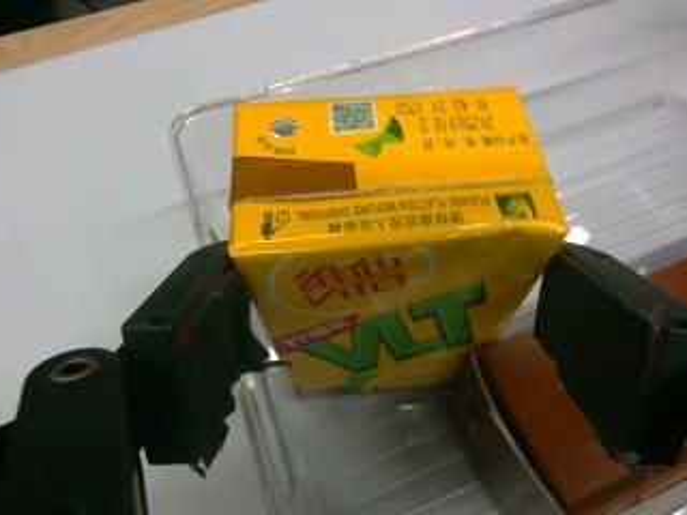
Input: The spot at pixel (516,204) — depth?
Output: 2.9 in from the camera.
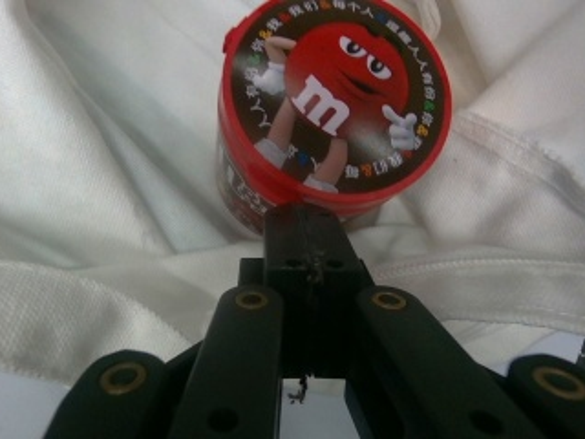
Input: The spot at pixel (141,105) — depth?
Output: 6.8 in from the camera.
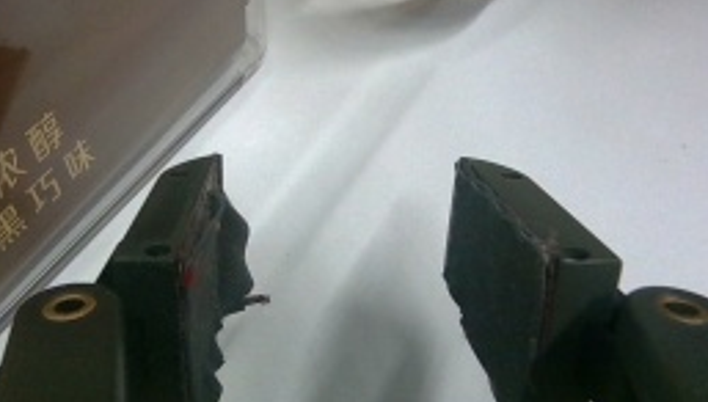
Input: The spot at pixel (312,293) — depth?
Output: 4.8 in from the camera.
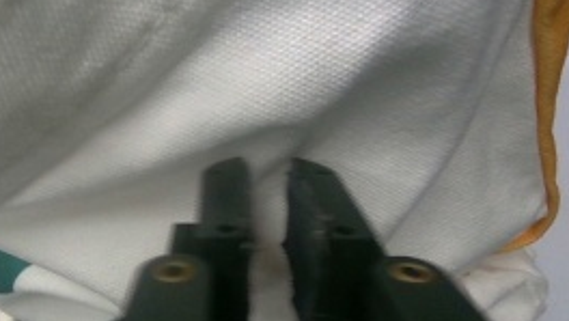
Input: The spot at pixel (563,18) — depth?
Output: 4.8 in from the camera.
